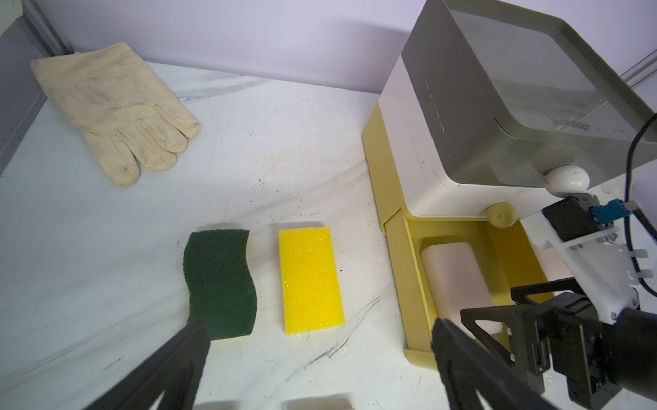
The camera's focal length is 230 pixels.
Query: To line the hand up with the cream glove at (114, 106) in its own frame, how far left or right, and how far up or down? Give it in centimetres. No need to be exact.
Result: Move 30 centimetres left and 5 centimetres up.
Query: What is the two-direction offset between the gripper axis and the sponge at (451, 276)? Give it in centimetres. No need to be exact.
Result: Move the gripper 17 centimetres right and 14 centimetres down.
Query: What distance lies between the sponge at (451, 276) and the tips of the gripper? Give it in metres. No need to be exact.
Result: Close to 0.28 metres.
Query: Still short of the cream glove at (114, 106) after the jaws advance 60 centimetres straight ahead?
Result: Nope
